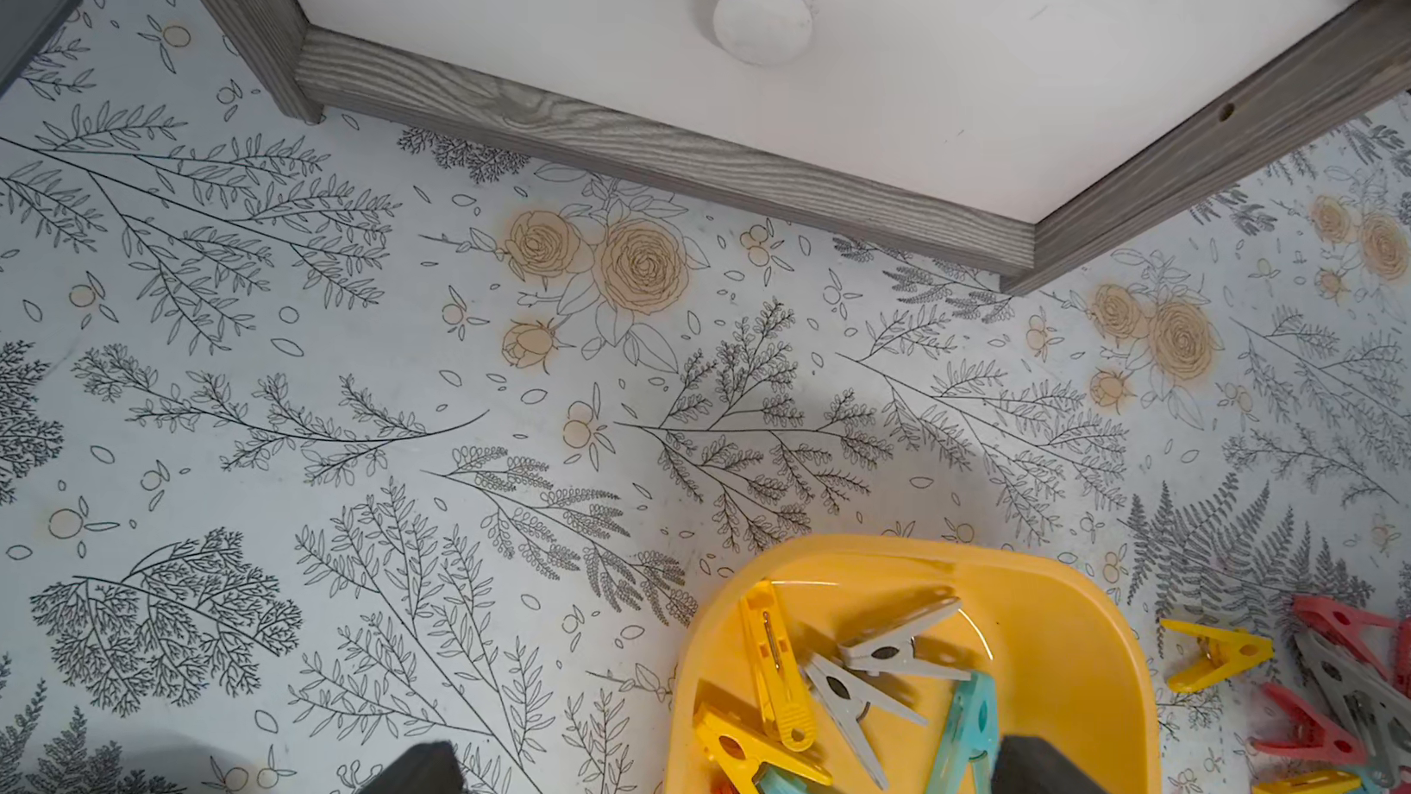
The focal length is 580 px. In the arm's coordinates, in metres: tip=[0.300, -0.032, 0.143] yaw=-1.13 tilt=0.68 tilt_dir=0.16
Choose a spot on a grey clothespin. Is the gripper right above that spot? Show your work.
Grey clothespin: at (842, 691)
Where the gripper would land: (641, 638)
Offset right in the image ≈ 0.082 m
Offset up in the image ≈ -0.022 m
Image right, in the arm's axes = (cos(yaw), sin(yaw)) = (cos(-1.13), sin(-1.13)) = (0.427, -0.904)
Image up, in the arm's axes = (-sin(yaw), cos(yaw)) = (0.904, 0.427)
Move = offset right × image right + offset up × image up = 0.082 × (0.427, -0.904) + (-0.022) × (0.904, 0.427) = (0.015, -0.084) m
Goal = tip + move = (0.300, -0.032) + (0.015, -0.084) = (0.315, -0.116) m
Length of the move = √(0.015² + (-0.084)²) = 0.085 m
Lined up (within 0.02 m)? 0.085 ≥ 0.02, so no
